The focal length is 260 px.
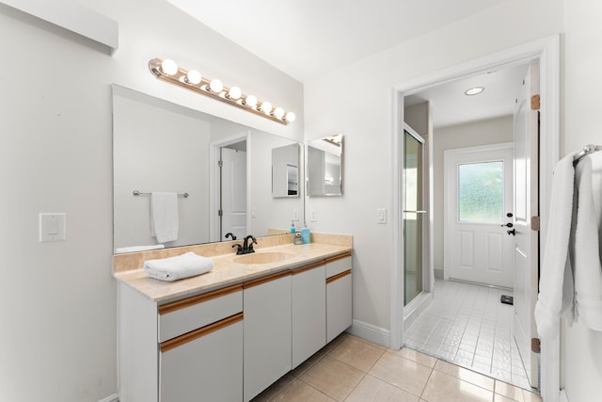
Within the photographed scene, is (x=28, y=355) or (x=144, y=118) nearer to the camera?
(x=28, y=355)

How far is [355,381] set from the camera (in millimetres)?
1683

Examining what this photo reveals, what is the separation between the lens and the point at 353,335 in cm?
227

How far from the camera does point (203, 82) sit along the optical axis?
1.79 m

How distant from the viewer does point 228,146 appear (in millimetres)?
1978

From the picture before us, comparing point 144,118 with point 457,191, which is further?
point 457,191

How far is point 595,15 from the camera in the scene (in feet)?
3.46

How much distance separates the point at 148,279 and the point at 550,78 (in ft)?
8.02

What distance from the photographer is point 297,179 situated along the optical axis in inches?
102

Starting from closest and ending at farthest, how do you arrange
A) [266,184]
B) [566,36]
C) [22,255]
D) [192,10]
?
[22,255], [566,36], [192,10], [266,184]

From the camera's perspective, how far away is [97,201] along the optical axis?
1.36 metres

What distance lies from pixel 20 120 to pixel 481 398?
2.82 m

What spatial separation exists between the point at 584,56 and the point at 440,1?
0.84m

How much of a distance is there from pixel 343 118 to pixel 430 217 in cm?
170

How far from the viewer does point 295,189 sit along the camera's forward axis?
2582 millimetres

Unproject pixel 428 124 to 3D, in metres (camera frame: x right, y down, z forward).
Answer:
(1.49, -0.89, 3.00)

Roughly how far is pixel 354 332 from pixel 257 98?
2.22 meters

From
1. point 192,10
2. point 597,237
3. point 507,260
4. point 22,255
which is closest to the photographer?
point 597,237

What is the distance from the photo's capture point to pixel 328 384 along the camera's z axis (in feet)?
5.44

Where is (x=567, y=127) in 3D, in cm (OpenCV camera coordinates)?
(144, -40, 139)

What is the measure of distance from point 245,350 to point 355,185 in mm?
1512

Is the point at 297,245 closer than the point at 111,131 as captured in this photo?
No

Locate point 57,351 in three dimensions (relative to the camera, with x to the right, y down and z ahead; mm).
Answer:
(-1167, 723, 1232)
